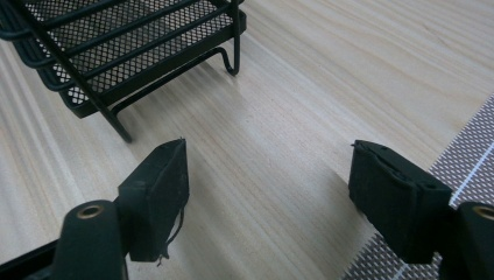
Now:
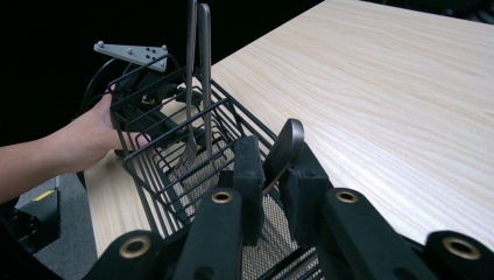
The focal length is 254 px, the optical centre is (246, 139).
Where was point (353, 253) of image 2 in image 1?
on the gripper
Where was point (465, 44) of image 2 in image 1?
out of view
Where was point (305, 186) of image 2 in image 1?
on the gripper
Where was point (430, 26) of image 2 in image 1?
out of view
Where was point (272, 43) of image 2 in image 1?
out of view
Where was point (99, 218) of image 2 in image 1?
out of view
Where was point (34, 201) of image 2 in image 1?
out of view
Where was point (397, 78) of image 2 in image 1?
out of view
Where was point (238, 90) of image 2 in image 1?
out of view
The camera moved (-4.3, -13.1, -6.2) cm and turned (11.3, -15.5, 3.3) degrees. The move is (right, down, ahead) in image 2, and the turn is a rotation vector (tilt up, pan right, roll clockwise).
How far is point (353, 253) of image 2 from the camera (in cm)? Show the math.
Same point in image 1: it moves with the camera, so can't triangulate
Depth: about 5.4 cm
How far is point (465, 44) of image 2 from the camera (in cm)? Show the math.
Same point in image 1: out of view, so can't triangulate
Depth: about 35.0 cm
